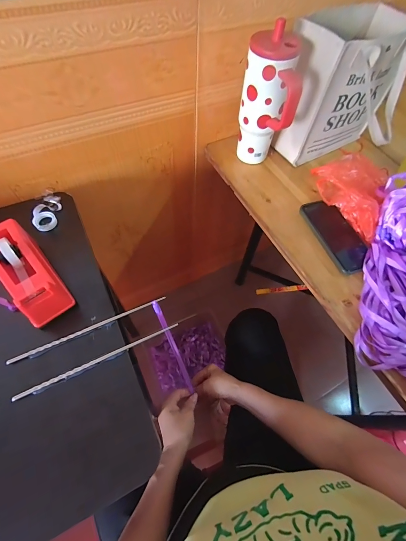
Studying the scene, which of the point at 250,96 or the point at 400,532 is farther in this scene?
the point at 250,96

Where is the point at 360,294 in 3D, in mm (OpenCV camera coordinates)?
(269, 41, 440)

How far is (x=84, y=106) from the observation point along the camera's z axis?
444 millimetres

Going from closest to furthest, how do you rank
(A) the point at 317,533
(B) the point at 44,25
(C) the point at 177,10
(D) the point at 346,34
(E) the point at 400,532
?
(E) the point at 400,532
(A) the point at 317,533
(B) the point at 44,25
(C) the point at 177,10
(D) the point at 346,34

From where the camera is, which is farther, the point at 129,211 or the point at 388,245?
the point at 129,211

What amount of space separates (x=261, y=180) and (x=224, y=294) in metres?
0.736

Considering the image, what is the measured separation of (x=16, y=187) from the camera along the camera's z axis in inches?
19.66

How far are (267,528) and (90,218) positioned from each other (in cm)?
64.7

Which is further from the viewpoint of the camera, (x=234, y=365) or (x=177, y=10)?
(x=234, y=365)

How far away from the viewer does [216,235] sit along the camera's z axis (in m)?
1.073

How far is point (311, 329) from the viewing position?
1034 millimetres

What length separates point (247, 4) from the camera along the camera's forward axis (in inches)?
17.73

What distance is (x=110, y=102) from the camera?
45.6cm

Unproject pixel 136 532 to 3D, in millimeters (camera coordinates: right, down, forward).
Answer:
(-89, 351, 343)

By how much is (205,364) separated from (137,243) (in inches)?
20.29

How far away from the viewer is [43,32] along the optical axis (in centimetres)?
35.1

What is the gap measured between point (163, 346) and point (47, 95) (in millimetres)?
854

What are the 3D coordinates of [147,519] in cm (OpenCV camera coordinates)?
(-7.7, 34.6, 35.7)

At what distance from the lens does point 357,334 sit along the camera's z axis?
0.407 meters

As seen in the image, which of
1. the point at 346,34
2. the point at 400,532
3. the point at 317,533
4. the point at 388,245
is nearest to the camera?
the point at 400,532

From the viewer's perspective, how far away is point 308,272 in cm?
46.3

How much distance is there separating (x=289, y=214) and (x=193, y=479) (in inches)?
22.37

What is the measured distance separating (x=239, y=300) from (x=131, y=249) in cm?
61.4
